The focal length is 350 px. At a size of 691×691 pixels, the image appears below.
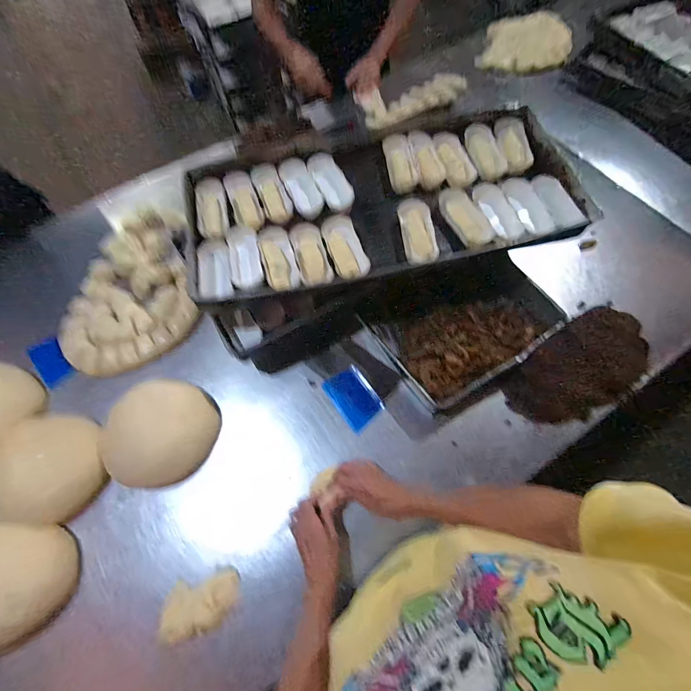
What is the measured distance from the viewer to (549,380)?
0.699m

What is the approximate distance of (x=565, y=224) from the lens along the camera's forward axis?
662 mm

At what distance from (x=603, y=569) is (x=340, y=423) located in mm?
520

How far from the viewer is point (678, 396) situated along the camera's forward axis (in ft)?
1.995

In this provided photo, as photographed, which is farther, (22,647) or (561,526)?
(22,647)

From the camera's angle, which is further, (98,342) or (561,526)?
(98,342)

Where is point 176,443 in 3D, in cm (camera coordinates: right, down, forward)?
(-33.3, 19.4, 68.2)

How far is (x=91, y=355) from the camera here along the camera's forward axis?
0.739 meters

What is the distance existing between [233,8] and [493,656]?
2580mm

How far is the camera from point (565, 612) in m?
0.218

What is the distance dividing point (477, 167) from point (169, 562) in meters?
1.003

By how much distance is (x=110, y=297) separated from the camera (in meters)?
0.802

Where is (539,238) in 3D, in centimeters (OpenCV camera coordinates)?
(38.7, -21.3, 68.8)

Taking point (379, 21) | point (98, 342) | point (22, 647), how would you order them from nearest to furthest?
point (22, 647) → point (98, 342) → point (379, 21)

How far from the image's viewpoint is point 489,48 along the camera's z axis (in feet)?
3.709

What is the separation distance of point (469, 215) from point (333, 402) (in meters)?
0.475

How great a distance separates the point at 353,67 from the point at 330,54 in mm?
77

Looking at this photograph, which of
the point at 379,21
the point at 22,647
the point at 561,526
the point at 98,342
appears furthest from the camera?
the point at 379,21

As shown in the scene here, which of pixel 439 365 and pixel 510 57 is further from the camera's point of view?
pixel 510 57

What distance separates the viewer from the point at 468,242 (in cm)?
69.2

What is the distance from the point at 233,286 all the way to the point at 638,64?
128.1 cm

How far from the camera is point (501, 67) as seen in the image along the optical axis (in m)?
1.088

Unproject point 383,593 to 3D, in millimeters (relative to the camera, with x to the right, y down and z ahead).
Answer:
(45, 290, 403)
